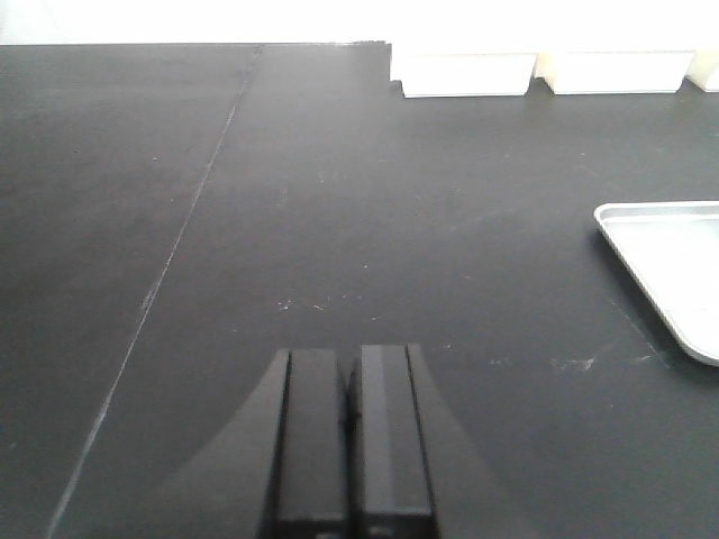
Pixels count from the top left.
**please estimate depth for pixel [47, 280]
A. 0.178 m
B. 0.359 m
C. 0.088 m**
B

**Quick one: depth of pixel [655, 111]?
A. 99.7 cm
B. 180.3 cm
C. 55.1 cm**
C

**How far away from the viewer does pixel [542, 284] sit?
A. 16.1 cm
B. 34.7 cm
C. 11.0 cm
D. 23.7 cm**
B

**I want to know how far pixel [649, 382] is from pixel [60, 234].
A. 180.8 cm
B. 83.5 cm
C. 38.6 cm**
C

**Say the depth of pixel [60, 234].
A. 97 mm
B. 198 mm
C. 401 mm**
C

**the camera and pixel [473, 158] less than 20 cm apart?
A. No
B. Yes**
A

